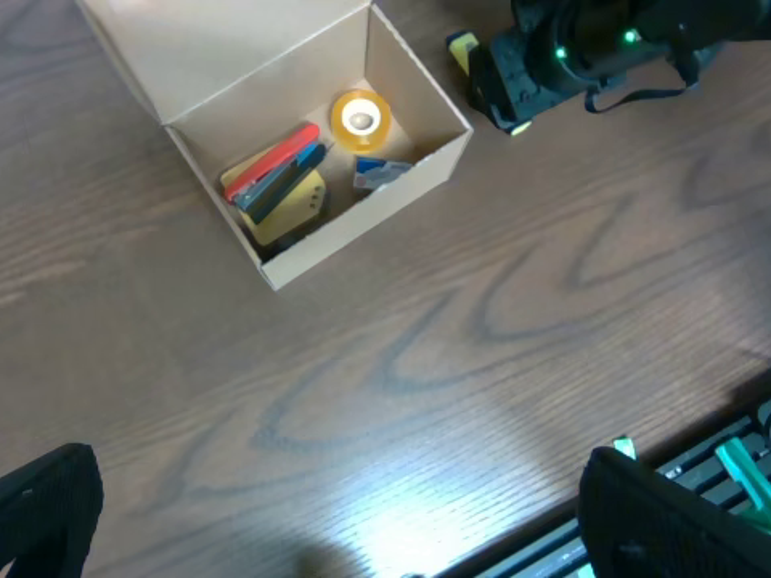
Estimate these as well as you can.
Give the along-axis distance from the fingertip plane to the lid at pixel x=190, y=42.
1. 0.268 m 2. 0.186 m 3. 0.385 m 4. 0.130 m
3

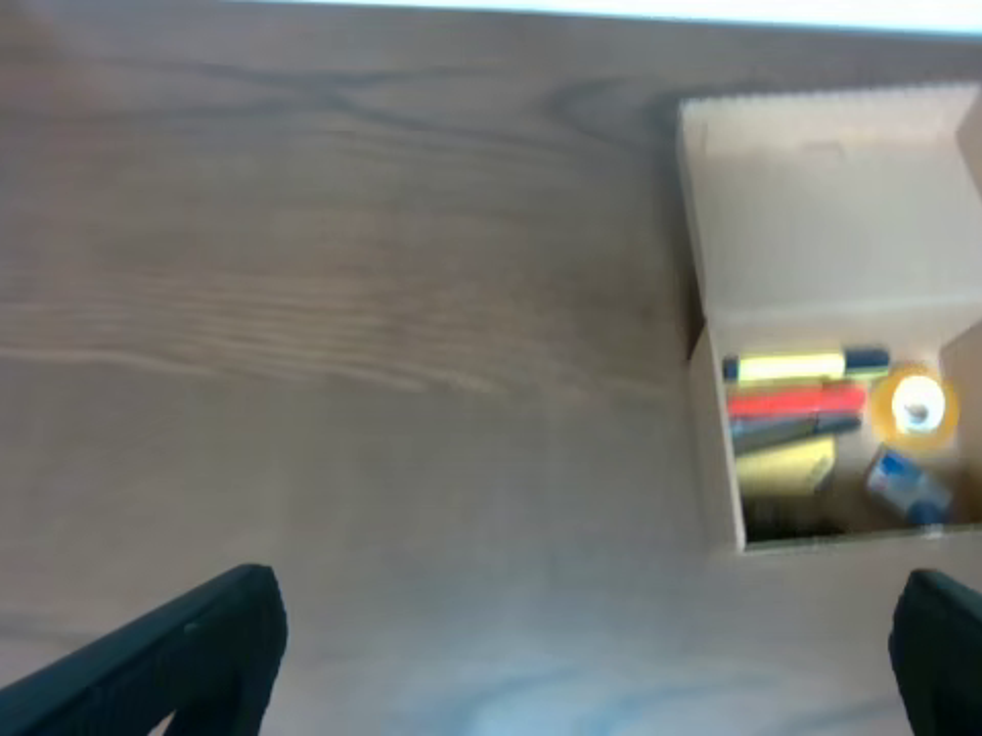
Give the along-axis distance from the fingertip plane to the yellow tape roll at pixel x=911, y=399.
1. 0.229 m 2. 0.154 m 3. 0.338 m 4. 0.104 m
3

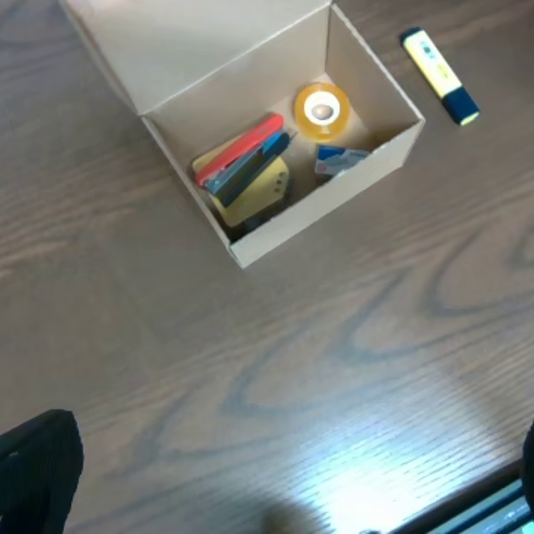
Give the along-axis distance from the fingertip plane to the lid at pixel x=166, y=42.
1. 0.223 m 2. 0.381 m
2

